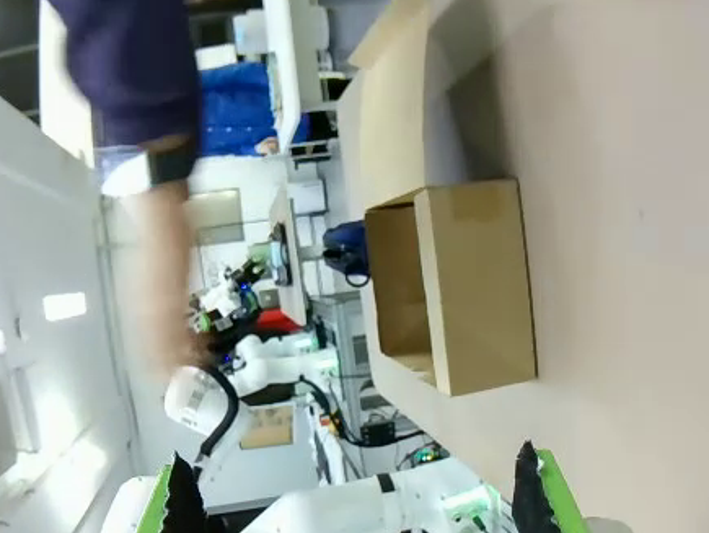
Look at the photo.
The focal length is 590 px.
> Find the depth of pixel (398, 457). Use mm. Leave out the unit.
2767
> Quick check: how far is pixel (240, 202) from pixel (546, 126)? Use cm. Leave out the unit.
600.7
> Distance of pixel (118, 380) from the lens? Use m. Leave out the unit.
5.748
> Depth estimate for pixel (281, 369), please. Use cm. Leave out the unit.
280.0
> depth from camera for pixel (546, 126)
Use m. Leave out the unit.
0.450
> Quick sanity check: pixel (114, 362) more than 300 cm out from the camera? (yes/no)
Yes
